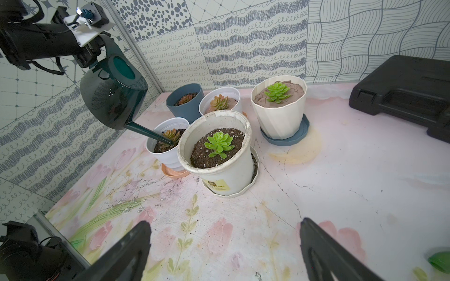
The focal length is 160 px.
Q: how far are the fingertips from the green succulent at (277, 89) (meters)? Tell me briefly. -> It's 0.371 m.
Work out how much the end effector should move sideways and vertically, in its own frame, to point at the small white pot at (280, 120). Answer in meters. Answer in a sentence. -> It's 0.137 m to the right and 0.049 m down in the gripper's frame.
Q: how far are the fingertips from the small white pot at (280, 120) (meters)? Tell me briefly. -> It's 0.333 m.
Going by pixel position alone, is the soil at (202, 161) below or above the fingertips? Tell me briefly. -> In the 2D image, the soil at (202, 161) is above the fingertips.
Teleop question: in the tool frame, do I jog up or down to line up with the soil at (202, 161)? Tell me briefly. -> The gripper should go down.
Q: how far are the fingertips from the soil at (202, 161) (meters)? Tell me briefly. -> It's 0.257 m.
